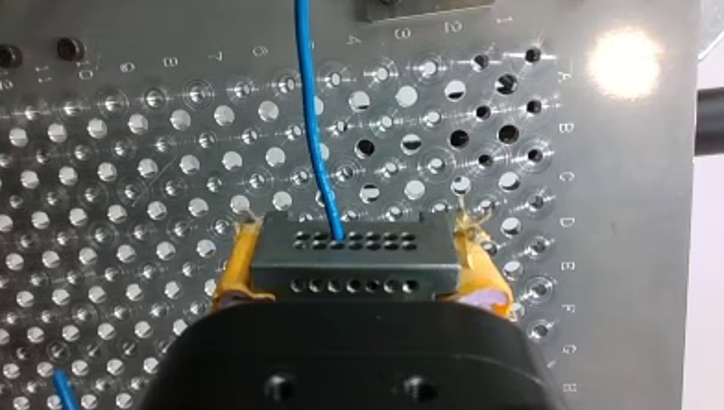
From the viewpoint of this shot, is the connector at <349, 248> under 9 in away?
yes
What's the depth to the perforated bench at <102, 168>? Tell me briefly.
Maybe 10.2 in.
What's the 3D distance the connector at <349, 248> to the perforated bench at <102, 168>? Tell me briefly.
Roughly 7.5 in in a straight line.
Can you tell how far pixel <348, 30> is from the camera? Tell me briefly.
9.2 in from the camera.
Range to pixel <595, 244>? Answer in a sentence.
The depth is 10.3 in.
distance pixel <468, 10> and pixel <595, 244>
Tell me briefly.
4.8 in
